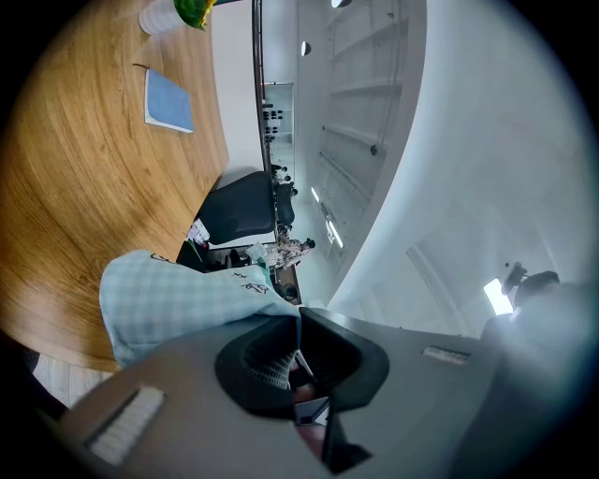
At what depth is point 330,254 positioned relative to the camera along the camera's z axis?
5.169 meters

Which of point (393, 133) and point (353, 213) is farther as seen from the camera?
point (353, 213)

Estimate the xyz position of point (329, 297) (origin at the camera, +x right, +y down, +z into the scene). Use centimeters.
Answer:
(85.9, 171.2, 370.0)

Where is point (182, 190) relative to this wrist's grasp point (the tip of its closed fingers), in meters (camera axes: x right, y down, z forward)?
(-0.352, -0.192, 0.227)

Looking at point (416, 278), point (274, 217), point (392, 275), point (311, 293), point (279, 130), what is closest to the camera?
point (274, 217)

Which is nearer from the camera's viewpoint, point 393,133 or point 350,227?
point 393,133

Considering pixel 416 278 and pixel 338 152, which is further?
pixel 338 152

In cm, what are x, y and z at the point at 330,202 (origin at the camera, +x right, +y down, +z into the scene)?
(120.3, -130.5, 518.2)

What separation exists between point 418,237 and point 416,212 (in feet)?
2.403

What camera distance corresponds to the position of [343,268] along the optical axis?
2.727 meters

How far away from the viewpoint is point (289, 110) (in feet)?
14.264

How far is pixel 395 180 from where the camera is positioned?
3.952ft

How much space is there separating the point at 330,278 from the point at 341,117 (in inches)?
213.44

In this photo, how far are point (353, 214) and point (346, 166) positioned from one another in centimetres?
155.7

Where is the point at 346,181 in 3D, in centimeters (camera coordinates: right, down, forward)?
(145.5, -168.1, 402.2)

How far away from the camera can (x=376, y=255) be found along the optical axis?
231.4 centimetres

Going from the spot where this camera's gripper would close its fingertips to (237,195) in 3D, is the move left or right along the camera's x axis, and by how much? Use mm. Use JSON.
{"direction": "left", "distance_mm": 402}

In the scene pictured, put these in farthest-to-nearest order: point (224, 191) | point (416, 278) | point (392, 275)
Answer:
point (392, 275), point (416, 278), point (224, 191)

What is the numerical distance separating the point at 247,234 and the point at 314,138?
5563 mm

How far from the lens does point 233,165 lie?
2.608 feet

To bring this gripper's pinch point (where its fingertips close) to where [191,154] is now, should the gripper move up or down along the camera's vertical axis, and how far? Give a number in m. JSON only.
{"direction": "up", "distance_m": 0.331}

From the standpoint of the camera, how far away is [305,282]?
464.3cm

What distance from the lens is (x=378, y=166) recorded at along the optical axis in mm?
2739

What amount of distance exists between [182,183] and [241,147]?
54.8cm

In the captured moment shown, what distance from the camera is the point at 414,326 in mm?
2179

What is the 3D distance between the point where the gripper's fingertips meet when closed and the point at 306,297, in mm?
4655

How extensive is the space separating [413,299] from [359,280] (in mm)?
1224
